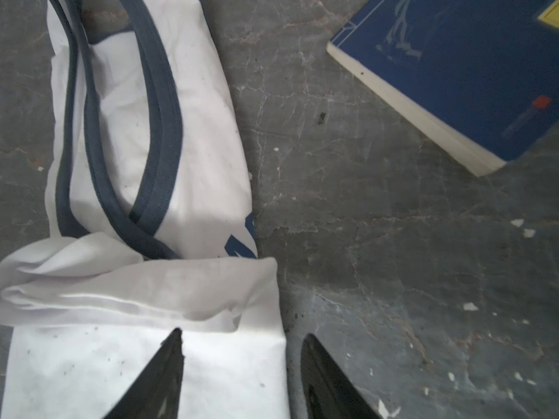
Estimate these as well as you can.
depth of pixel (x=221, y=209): 0.165 metres
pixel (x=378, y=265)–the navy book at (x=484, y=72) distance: 0.121 metres
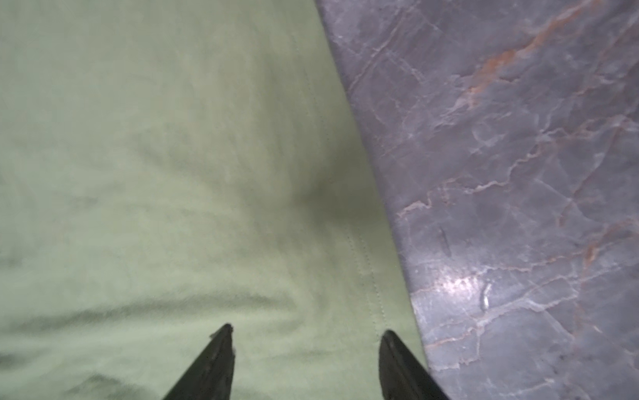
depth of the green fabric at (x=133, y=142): 0.155 metres
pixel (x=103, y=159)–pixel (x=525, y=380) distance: 0.265 metres
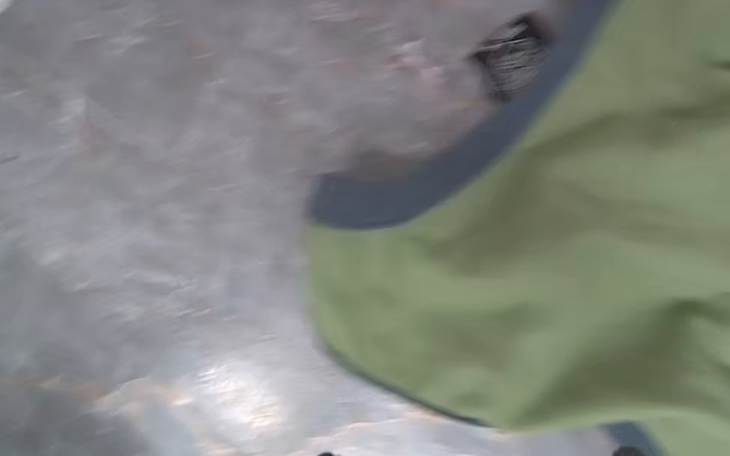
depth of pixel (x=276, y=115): 0.224 metres
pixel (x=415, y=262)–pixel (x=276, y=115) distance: 0.082 metres
